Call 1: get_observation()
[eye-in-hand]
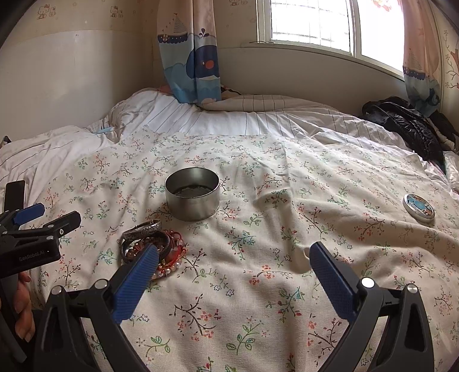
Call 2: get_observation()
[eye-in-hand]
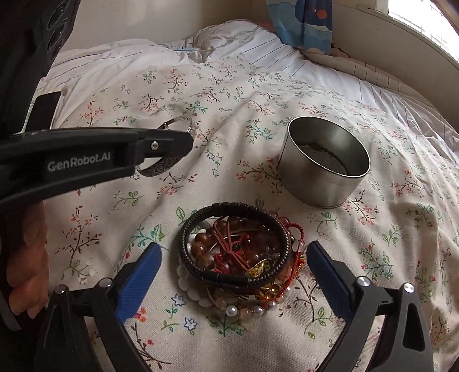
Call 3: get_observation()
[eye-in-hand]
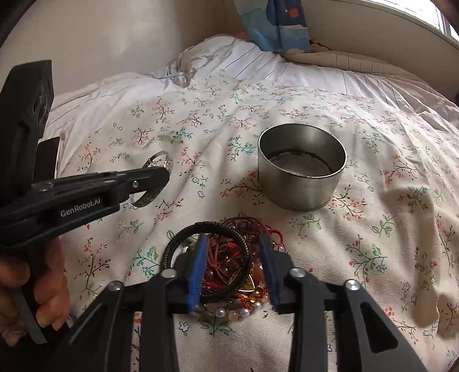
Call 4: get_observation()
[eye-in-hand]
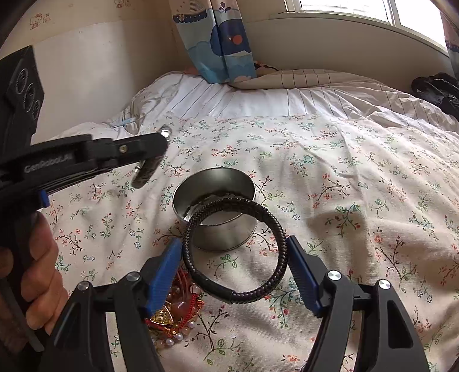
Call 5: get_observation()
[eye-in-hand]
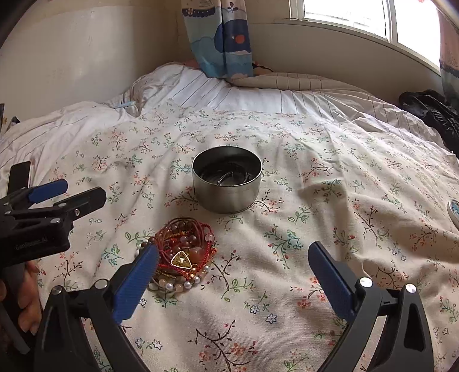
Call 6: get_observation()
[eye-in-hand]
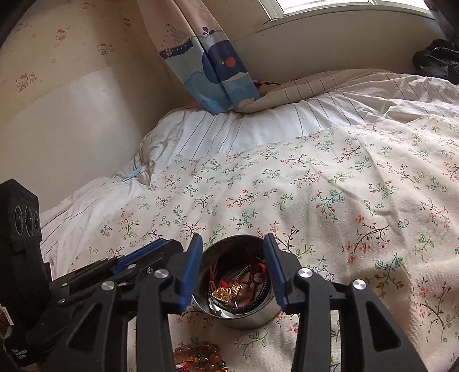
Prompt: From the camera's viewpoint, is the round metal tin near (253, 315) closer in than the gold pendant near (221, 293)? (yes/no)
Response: yes

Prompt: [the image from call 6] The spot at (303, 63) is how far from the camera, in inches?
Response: about 28.6 inches

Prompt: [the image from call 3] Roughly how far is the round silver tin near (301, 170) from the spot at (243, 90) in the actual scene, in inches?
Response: about 13.5 inches

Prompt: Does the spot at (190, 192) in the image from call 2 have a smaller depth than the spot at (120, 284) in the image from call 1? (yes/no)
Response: no

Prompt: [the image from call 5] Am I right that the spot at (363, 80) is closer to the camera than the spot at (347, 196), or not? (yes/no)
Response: no

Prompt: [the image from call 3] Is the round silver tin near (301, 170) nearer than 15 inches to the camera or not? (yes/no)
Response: yes

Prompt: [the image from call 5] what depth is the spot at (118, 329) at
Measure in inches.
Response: about 1.5 inches

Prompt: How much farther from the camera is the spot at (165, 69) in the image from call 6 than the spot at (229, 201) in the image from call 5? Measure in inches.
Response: 32.8 inches

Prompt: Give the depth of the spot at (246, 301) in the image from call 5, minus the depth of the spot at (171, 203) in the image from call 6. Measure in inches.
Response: -10.6 inches

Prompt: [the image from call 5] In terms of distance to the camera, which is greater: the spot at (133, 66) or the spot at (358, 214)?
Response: the spot at (133, 66)

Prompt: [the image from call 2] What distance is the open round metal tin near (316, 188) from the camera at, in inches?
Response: about 6.3 inches

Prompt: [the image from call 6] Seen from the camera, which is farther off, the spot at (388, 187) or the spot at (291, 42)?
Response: the spot at (291, 42)

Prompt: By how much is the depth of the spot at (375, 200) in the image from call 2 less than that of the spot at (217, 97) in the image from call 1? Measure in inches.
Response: 32.0 inches

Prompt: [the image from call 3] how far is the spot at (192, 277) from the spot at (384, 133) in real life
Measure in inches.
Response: about 13.4 inches

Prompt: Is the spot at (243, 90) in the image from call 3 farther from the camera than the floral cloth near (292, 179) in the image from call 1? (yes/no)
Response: yes

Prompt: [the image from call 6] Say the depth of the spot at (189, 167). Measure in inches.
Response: about 23.9 inches

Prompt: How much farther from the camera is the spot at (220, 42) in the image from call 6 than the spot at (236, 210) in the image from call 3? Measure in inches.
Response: 20.1 inches

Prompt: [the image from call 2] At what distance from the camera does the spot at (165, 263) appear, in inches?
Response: about 4.7 inches

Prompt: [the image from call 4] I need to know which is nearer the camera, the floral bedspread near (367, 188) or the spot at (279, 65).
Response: the floral bedspread near (367, 188)

